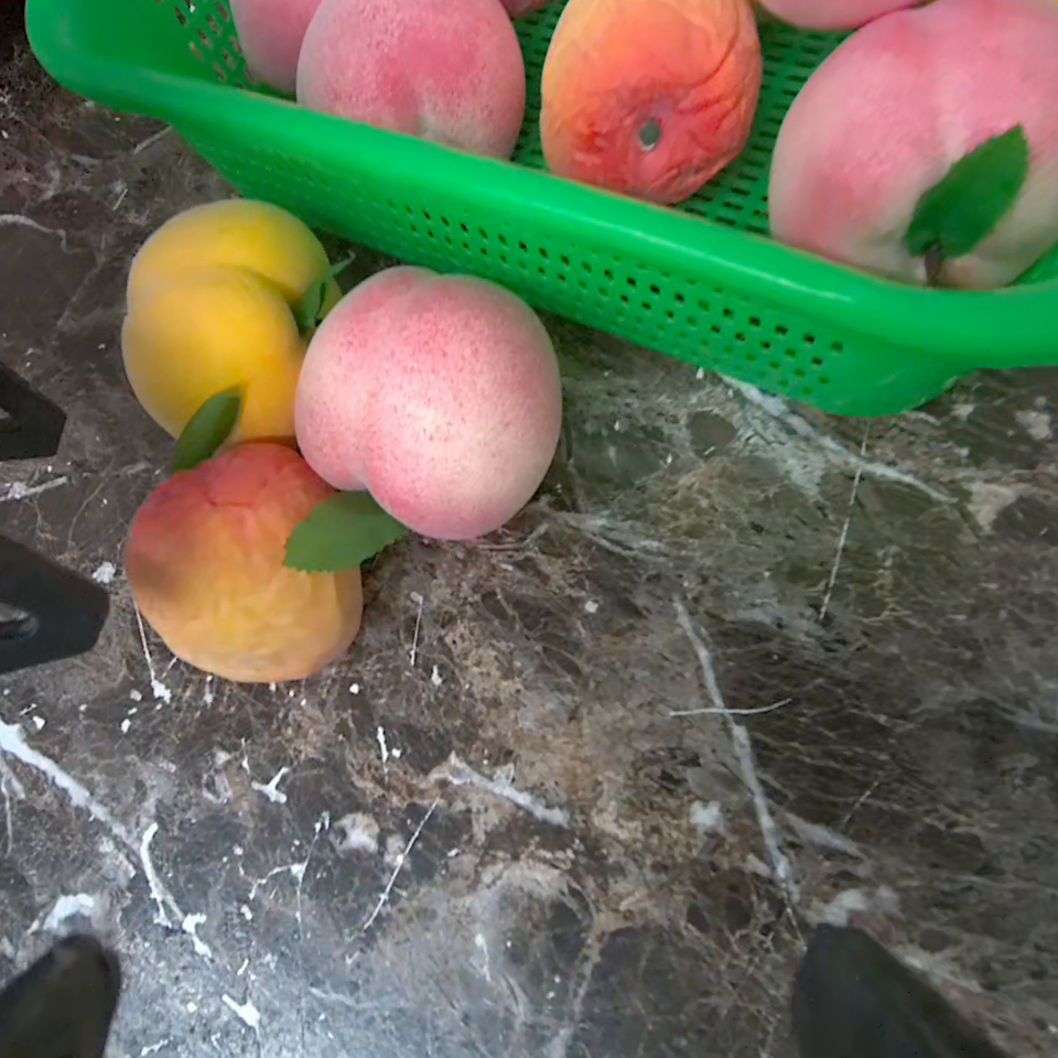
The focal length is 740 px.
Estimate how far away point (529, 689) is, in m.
0.244
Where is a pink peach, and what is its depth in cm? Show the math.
Pixel: (431, 370)
Edge pixels: (319, 330), (550, 462)
Apparent size = √((550 − 319)² + (462 − 330)²) = 266 px
Physical size ≈ 7.7 cm
Depth = focal length × physical size / apparent size = 740 × 7.7 / 266 = 21.4 cm
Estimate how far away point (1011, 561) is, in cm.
22.3
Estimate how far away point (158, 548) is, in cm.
21.8
